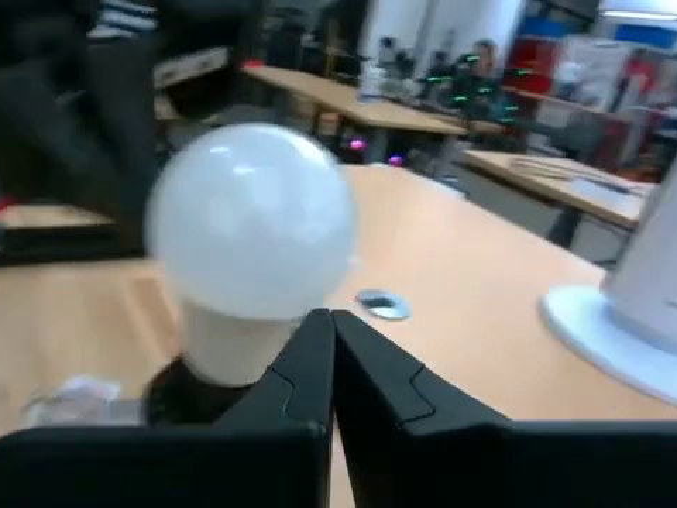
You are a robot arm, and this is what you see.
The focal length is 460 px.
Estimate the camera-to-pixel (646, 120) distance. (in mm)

4626

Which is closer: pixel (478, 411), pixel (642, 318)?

pixel (478, 411)

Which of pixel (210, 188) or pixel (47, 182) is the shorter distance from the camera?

pixel (210, 188)

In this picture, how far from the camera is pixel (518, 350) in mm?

635

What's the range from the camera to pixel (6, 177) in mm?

168

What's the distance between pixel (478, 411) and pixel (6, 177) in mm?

188

